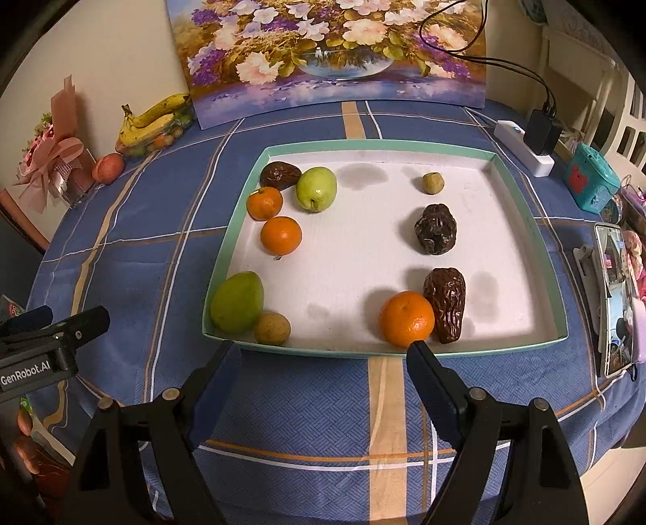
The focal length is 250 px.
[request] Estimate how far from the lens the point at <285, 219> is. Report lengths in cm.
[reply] Around 20.6 cm.
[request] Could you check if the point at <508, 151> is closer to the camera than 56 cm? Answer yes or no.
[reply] Yes.
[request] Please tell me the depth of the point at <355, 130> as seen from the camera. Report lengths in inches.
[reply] Around 11.9 in.
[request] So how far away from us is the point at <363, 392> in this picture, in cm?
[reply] Around 16.0 cm.
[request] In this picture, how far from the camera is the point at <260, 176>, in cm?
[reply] Around 26.0 cm.
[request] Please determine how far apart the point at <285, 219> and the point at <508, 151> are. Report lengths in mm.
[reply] Around 366 mm.
